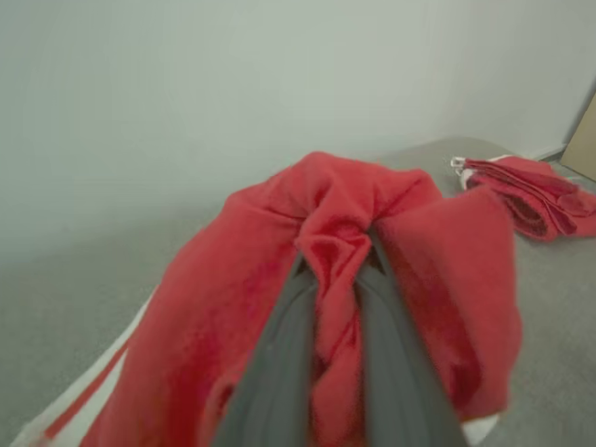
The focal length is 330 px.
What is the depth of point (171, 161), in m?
0.451
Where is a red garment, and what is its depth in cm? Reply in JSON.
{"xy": [555, 208], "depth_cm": 32.8}
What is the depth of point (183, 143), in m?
0.447
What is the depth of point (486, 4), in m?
0.601
